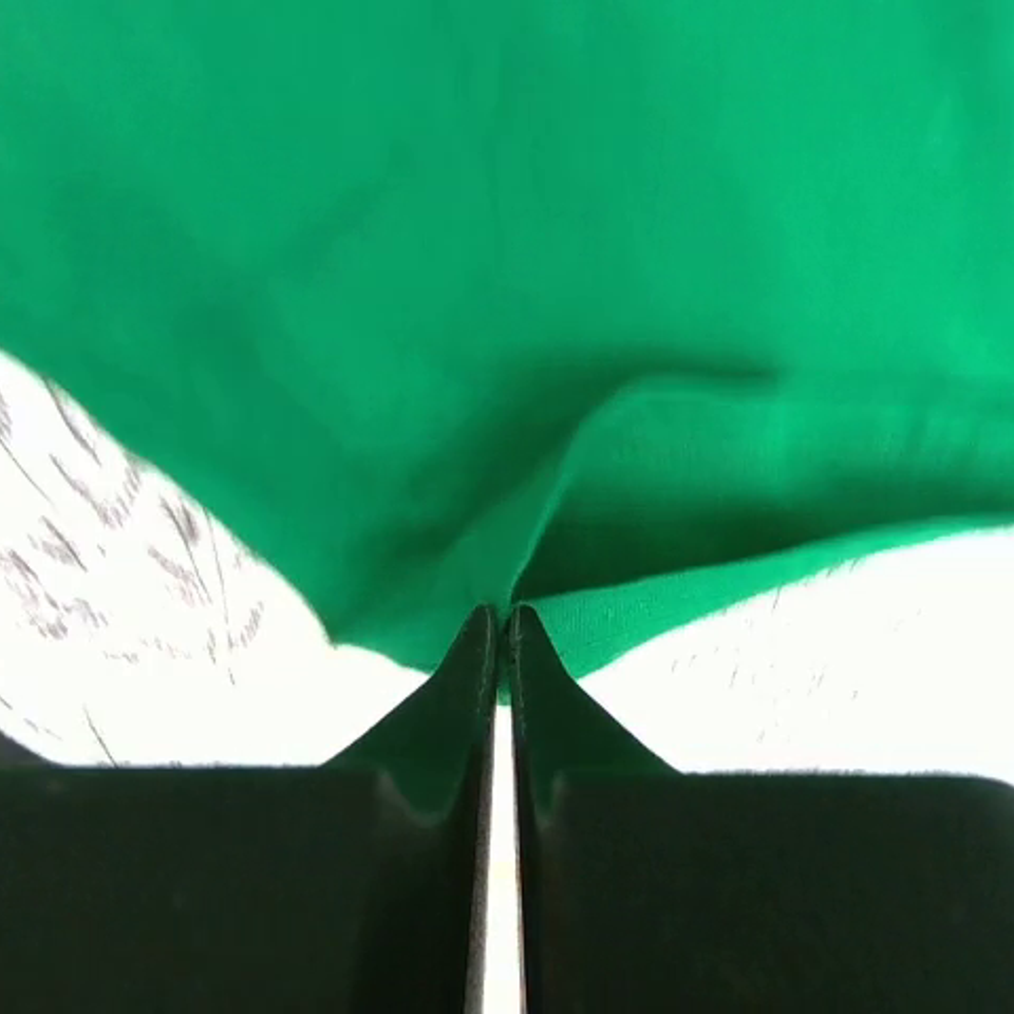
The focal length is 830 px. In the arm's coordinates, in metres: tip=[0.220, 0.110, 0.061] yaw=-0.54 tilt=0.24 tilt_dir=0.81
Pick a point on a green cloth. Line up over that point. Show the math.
Green cloth: pixel (626, 315)
Spot straight below the gripper: (495, 465)
Gap right in the image: about 0.026 m
Gap up in the image: about 0.036 m
Image right, in the arm's axes = (cos(yaw), sin(yaw)) = (cos(-0.54), sin(-0.54)) = (0.858, -0.514)
Image up, in the arm's axes = (-sin(yaw), cos(yaw)) = (0.514, 0.858)
Move = gap right * image right + gap up * image up = 0.026 * (0.858, -0.514) + 0.036 * (0.514, 0.858) = (0.041, 0.018) m
Goal = tip + move = (0.220, 0.110) + (0.041, 0.018) = (0.261, 0.128) m
Length of the move = sqrt(0.041^2 + 0.018^2) = 0.045 m
Lined up to begin with (within 0.02 m)? 0.045 >= 0.02, so no
